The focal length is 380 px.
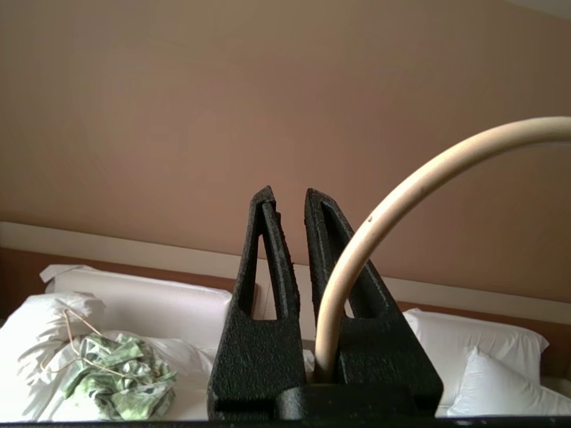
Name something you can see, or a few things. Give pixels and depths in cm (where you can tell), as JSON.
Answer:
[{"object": "hanger", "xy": [419, 179]}, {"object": "crumpled green-and-white garment", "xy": [125, 376], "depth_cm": 94.0}]

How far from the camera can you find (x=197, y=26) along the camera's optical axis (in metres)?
1.49

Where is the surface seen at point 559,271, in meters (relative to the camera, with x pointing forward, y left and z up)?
(2.033, -1.409, -0.296)

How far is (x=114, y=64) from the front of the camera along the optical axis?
4.771ft

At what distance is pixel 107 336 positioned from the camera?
109.7 cm

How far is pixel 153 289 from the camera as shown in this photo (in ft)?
4.80

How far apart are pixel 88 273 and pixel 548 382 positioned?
232.9cm

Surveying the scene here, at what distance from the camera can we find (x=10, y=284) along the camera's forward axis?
58.45 inches

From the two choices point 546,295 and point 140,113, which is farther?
point 546,295

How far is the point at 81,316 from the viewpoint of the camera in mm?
1103

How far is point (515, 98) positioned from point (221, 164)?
1353 mm

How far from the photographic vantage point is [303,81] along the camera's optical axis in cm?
159.5

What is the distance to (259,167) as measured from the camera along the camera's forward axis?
1628mm

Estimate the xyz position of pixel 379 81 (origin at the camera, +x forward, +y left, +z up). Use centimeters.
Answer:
(165.3, -39.8, 56.5)

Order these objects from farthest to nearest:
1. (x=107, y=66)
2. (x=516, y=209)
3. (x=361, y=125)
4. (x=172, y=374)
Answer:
(x=516, y=209) → (x=361, y=125) → (x=107, y=66) → (x=172, y=374)

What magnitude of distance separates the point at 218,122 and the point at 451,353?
4.844 ft

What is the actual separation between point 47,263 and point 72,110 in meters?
0.62

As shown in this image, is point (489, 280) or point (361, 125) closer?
point (361, 125)
